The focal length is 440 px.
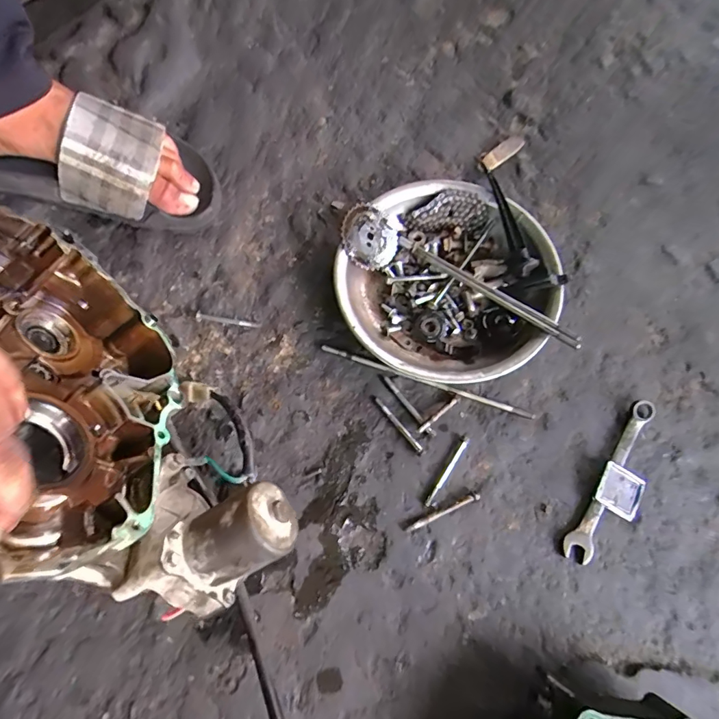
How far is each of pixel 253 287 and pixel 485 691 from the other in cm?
39.7

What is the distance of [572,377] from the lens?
16.72 inches

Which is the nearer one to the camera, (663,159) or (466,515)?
(466,515)

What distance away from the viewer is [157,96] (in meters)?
0.488

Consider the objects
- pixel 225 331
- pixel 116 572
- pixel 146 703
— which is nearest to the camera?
pixel 116 572

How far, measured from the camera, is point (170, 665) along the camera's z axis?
0.334m

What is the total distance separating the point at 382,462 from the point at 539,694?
0.647 ft

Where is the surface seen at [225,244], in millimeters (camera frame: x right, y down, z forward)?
(-138, -119, 458)

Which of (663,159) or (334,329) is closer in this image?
(334,329)

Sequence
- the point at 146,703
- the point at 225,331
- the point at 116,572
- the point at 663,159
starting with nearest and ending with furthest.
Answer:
the point at 116,572
the point at 146,703
the point at 225,331
the point at 663,159

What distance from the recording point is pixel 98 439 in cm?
30.6

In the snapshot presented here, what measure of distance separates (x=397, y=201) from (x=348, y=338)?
0.152m

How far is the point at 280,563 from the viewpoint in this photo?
359 millimetres

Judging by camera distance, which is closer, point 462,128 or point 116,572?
point 116,572

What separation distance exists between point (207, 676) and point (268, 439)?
0.181 metres

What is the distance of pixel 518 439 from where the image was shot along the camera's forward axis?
15.87 inches

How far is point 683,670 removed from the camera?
1.130 ft

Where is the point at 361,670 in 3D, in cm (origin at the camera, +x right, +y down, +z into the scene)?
(0.2, 23.7, 33.8)

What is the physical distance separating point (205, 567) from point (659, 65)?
2.525ft

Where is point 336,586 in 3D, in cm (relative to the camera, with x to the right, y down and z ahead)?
(-1.8, 18.2, 35.5)

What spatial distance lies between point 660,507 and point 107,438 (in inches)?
17.92

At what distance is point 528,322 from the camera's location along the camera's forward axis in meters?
0.405

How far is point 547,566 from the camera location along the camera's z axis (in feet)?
1.210
